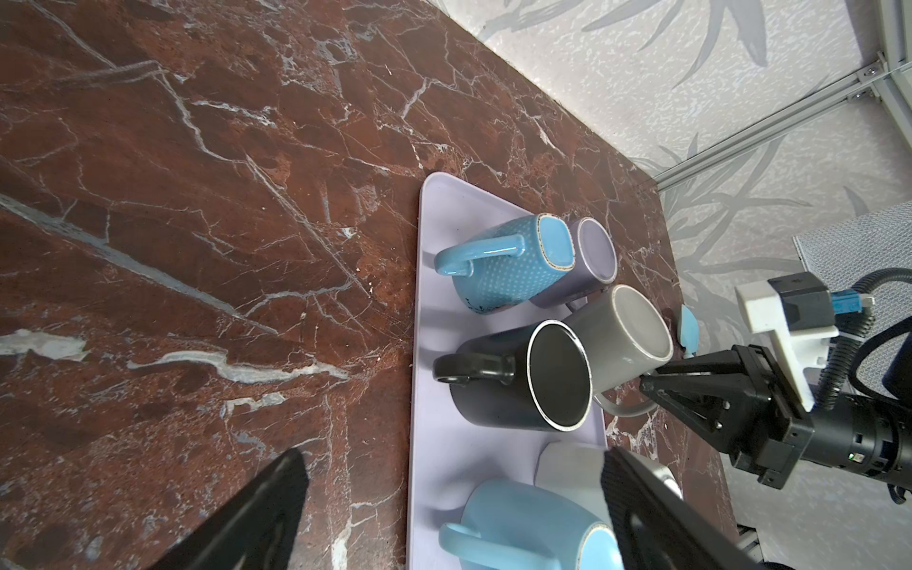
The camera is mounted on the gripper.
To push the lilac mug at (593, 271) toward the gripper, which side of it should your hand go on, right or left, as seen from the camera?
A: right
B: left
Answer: A
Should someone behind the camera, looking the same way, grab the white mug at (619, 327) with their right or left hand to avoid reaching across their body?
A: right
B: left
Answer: A
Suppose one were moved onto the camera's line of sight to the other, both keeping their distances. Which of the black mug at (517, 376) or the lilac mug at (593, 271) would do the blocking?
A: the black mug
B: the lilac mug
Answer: A
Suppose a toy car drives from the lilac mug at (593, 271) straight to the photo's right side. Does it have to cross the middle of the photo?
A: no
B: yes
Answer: A
